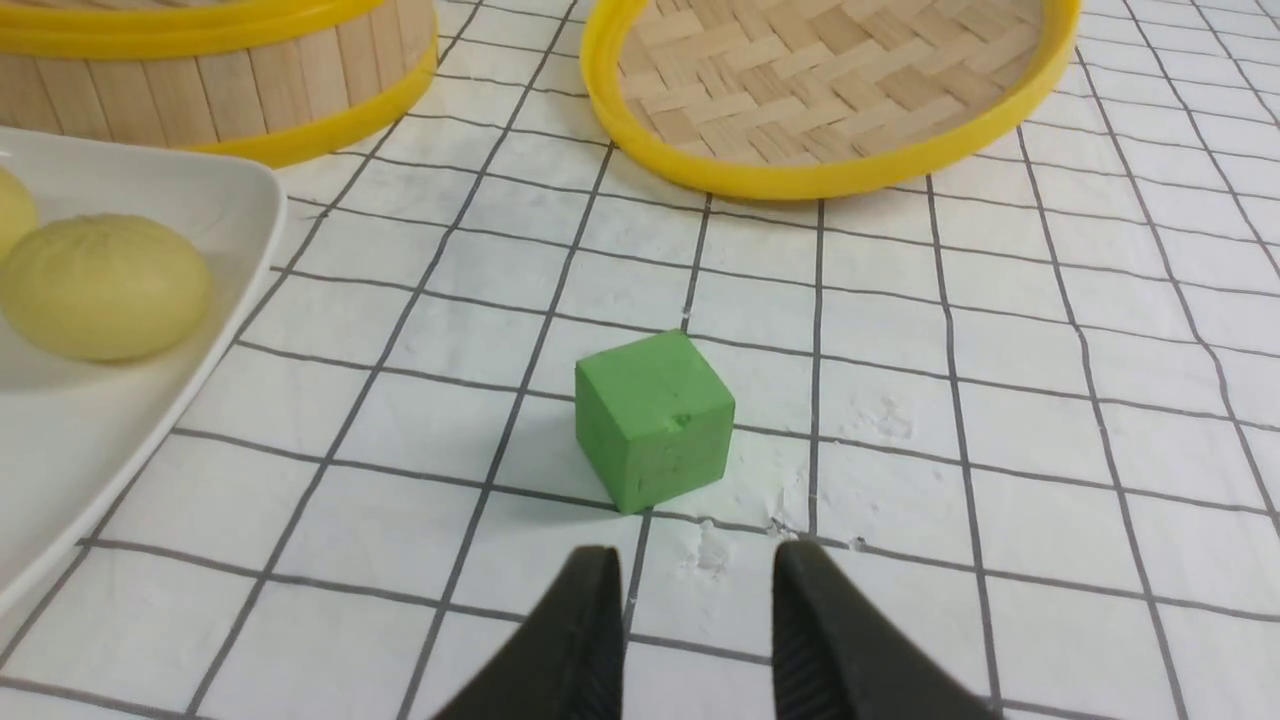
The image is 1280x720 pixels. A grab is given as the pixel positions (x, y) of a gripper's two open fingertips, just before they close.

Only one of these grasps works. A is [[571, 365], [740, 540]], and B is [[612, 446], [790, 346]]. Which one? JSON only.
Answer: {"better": "A", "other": "finger_hits_object"}

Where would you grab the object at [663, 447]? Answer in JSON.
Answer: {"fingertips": [[545, 504], [741, 390]]}

